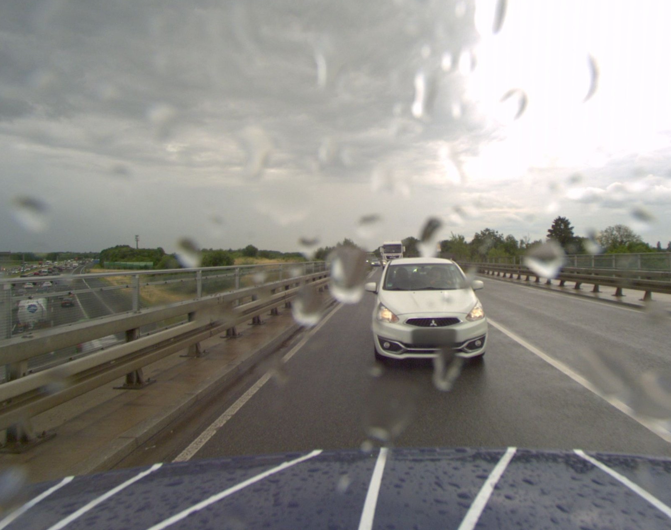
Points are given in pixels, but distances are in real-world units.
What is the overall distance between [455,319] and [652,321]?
19.9ft

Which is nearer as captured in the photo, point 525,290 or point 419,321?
point 419,321

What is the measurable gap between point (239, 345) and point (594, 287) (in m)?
11.4

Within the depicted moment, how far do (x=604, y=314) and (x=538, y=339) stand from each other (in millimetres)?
3618

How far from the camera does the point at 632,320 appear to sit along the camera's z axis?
7.93 metres

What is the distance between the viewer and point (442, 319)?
5163 millimetres

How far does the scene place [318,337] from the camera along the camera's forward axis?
807 centimetres

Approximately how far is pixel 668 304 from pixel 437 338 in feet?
29.2

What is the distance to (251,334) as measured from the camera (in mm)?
8105

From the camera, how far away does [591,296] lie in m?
12.0

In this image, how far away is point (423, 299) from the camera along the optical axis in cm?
585

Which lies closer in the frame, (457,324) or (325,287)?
(457,324)

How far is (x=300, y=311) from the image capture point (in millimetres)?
11235

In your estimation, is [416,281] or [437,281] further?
[416,281]

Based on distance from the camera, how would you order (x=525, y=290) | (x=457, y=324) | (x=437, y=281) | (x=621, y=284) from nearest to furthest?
1. (x=457, y=324)
2. (x=437, y=281)
3. (x=621, y=284)
4. (x=525, y=290)

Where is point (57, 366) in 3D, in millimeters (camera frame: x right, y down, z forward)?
(-2355, 877, 3646)

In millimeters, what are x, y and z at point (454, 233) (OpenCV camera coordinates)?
(25002, -6554, 75419)

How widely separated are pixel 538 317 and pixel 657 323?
2466 millimetres

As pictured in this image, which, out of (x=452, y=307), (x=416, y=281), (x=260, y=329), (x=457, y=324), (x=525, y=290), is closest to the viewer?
(x=457, y=324)

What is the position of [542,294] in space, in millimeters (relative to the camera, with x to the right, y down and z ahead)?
(8055, 1152, 13677)

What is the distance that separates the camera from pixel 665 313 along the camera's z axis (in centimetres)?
809

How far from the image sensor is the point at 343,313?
1105 centimetres

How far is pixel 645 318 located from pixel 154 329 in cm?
994
